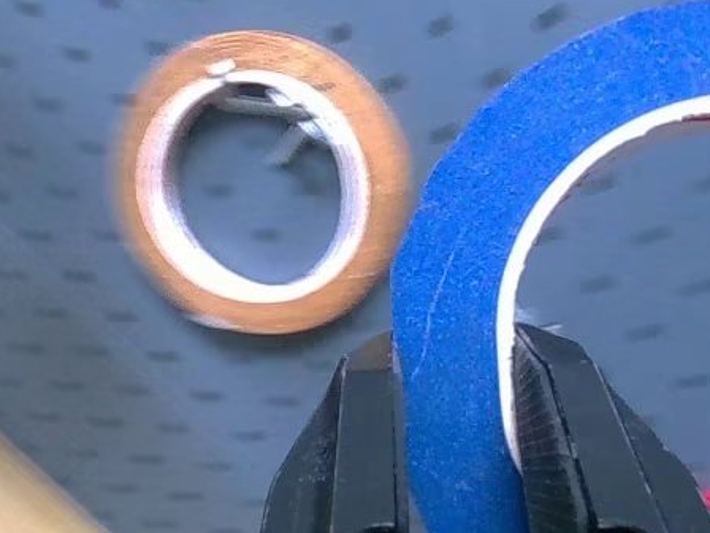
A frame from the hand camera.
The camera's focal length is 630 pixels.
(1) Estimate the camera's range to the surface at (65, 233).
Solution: 0.252 meters.
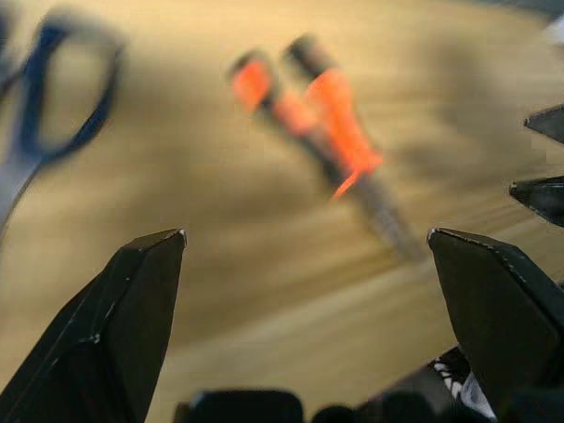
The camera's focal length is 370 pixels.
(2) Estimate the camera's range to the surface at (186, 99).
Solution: 0.197 meters.
